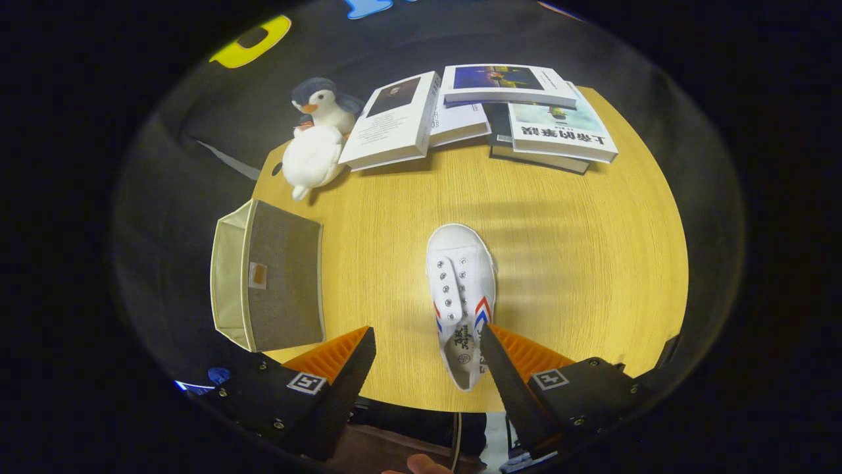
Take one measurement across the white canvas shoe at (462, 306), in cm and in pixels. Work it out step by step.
True span ≈ 7.5 cm
Opposite edges: (434, 311), (495, 302)
Span in pixels = sqrt((495 - 434)^2 + (311 - 302)^2) = 62 px
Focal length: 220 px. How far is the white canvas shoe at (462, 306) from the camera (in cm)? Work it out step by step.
Depth = focal length * true span / span in pixels = 220 * 7.5 / 62 = 26.6 cm
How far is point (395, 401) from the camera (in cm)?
29.2
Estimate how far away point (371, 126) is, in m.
0.34
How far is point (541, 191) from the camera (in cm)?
29.2
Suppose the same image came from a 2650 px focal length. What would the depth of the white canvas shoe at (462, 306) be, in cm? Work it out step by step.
Depth = focal length * true span / span in pixels = 2650 * 7.5 / 62 = 320.6 cm
